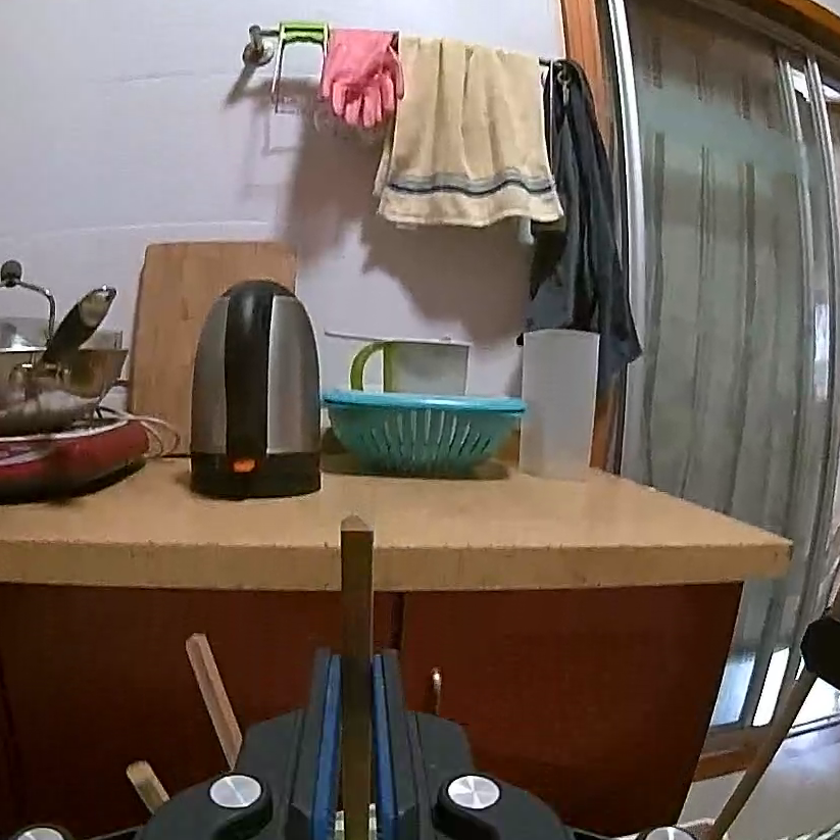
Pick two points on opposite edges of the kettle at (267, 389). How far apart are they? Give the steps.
Real size ≈ 14.1 cm
Edge pixels: (191, 389), (319, 389)
Size in the image = 319 − 191 = 128 px
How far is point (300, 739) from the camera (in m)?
0.10
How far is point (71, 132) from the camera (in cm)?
89.0
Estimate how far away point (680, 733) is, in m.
0.59
